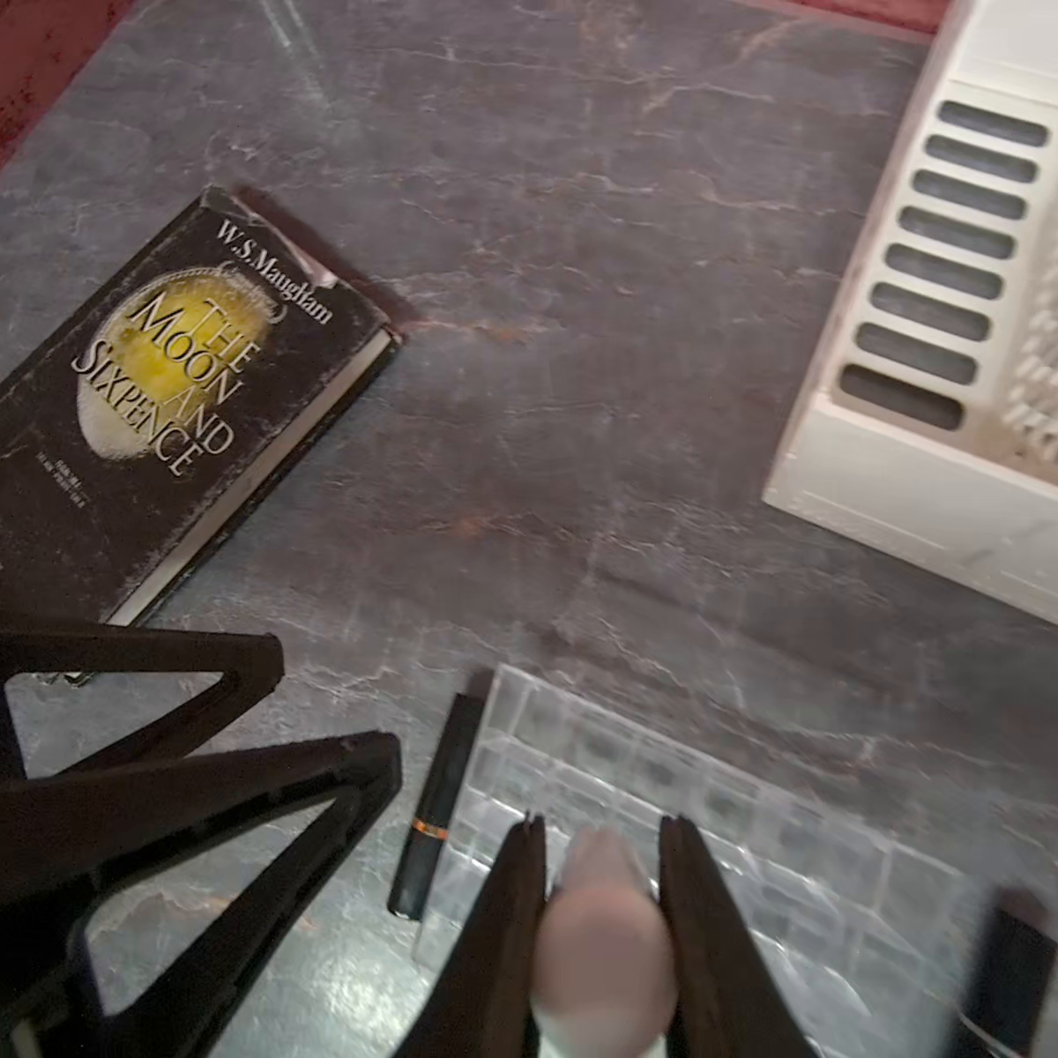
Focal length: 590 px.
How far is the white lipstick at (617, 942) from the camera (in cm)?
6.9
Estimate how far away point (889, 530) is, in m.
0.244
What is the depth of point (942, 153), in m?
0.316
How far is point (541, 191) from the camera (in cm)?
33.8
